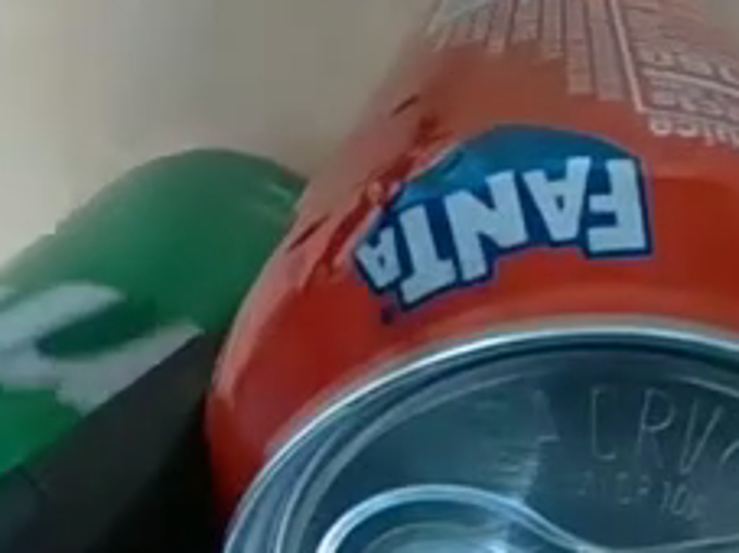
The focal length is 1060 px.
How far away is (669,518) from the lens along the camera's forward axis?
0.210 ft

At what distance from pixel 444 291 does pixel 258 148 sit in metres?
0.142

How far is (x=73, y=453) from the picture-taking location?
0.079 meters

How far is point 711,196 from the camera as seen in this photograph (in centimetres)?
6.4

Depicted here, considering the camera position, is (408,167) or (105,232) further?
(105,232)

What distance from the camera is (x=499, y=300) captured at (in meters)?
0.062

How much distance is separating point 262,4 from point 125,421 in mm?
122

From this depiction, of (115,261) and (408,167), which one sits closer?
(408,167)

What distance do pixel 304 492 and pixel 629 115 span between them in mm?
33

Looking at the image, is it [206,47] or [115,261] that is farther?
[206,47]

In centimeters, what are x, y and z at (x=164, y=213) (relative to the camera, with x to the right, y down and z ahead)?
(-2.9, -0.9, 15.4)

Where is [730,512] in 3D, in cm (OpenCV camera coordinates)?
(2.2, 1.4, 6.3)

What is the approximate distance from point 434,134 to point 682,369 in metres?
0.026

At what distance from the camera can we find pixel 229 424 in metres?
0.073

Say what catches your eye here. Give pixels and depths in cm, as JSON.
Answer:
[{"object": "orange Fanta can", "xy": [633, 460], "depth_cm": 6.3}, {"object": "green can", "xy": [14, 391], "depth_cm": 10.5}]

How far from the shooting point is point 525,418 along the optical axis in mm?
62

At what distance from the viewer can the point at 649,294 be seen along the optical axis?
60 mm

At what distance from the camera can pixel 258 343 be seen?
0.237 feet
